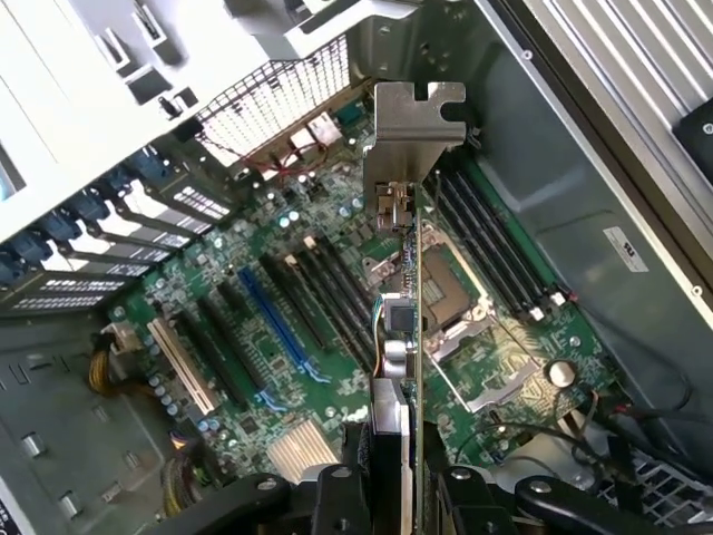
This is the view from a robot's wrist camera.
Is it more than 6.8 in from the camera to point column 157, row 213? True or false?
true
How much farther than point column 330, row 512 is point column 277, row 19 from the camera? No need to be exact.
approximately 12 in
From point column 648, row 35, how far is point column 295, row 98? No need to be exact.
approximately 13 in
Estimate depth: point column 295, row 98. No need to be exact.
approximately 12 in
I'd like to know the distance between point column 330, row 512 and point column 584, row 52. No need to be exact.
approximately 17 in
